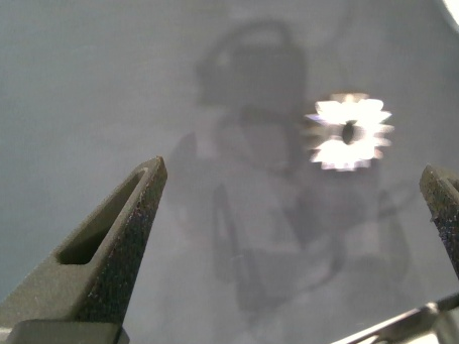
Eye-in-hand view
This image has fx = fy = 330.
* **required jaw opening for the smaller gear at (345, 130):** 5 cm
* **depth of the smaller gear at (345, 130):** 20 cm
